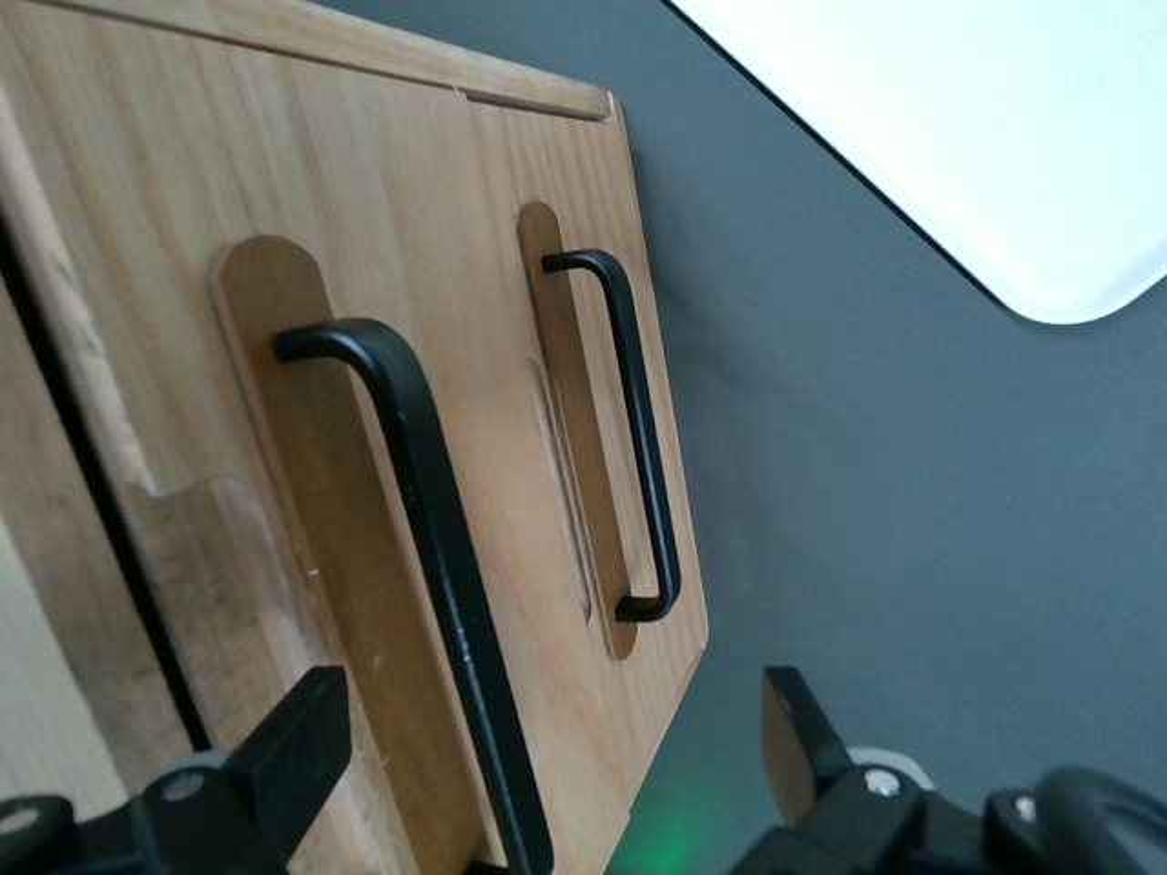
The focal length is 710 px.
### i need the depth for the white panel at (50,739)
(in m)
0.133 m or so.

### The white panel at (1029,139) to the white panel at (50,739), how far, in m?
It comes to 0.395 m.

